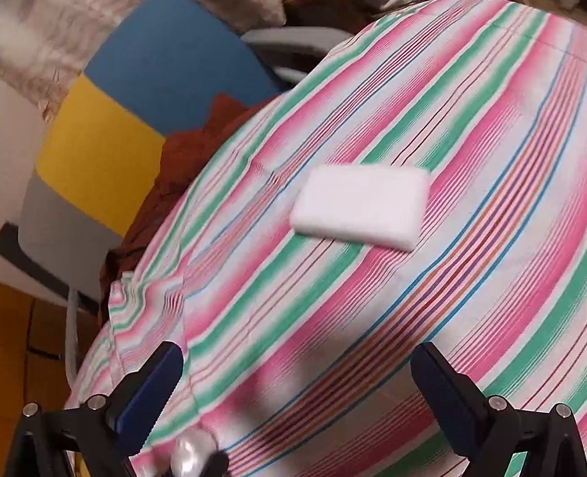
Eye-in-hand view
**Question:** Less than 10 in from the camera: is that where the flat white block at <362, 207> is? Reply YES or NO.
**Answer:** YES

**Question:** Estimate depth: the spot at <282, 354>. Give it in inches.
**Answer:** 7 in

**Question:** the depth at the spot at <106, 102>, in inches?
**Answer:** 24 in

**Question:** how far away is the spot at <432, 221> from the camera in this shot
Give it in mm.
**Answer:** 163 mm

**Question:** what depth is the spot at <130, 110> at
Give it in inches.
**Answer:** 25 in

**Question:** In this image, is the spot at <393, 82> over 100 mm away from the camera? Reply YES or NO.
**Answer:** YES

